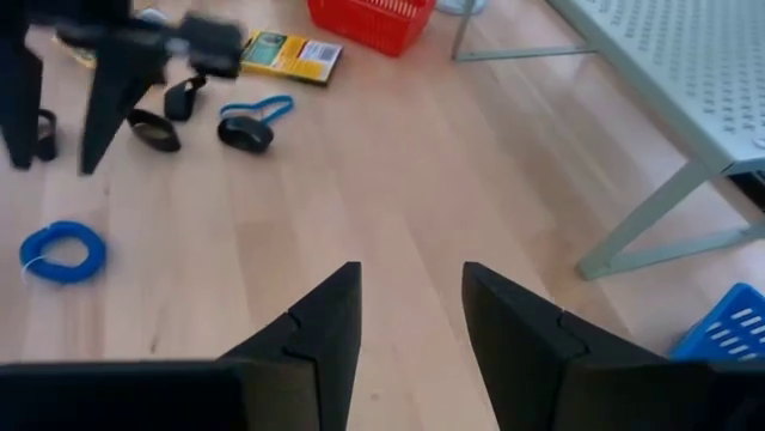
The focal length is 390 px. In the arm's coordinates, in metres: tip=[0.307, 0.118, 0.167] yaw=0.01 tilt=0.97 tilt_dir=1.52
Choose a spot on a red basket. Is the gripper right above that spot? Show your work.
Red basket: at (384, 23)
Where the gripper would land: (370, 398)
Offset right in the image ≈ 0.005 m
Offset up in the image ≈ 0.390 m
Image right, in the arm's axes = (cos(yaw), sin(yaw)) = (cos(0.01), sin(0.01)) = (1.000, 0.010)
Image up, in the arm's axes = (-sin(yaw), cos(yaw)) = (-0.010, 1.000)
Move = offset right × image right + offset up × image up = 0.005 × (1.000, 0.010) + 0.390 × (-0.010, 1.000) = (0.001, 0.390) m
Target = tip + move = (0.307, 0.118) + (0.001, 0.390) = (0.308, 0.508) m
Length of the move = √(0.001² + 0.390²) = 0.390 m
Lined up (within 0.02 m)? 0.390 ≥ 0.02, so no
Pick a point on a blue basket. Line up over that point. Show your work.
Blue basket: at (726, 337)
Where the gripper would land: (370, 398)
Offset right in the image ≈ 0.276 m
Offset up in the image ≈ 0.047 m
Image right, in the arm's axes = (cos(yaw), sin(yaw)) = (cos(0.01), sin(0.01)) = (1.000, 0.010)
Image up, in the arm's axes = (-sin(yaw), cos(yaw)) = (-0.010, 1.000)
Move = offset right × image right + offset up × image up = 0.276 × (1.000, 0.010) + 0.047 × (-0.010, 1.000) = (0.276, 0.050) m
Target = tip + move = (0.307, 0.118) + (0.276, 0.050) = (0.583, 0.168) m
Length of the move = √(0.276² + 0.050²) = 0.280 m
Lined up before moving (within 0.02 m)? 0.280 ≥ 0.02, so no
